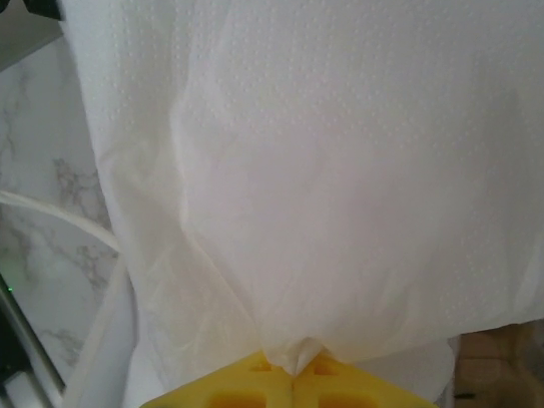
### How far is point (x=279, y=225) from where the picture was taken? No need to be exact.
Roughly 3in from the viewpoint.

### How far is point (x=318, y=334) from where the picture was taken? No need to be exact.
Roughly 3in from the viewpoint.

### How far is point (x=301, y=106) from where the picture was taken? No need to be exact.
Roughly 3in from the viewpoint.

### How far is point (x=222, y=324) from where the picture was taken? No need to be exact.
Roughly 4in from the viewpoint.

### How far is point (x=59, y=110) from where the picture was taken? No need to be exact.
Roughly 20in from the viewpoint.

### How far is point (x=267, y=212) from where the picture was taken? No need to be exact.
Roughly 3in from the viewpoint.

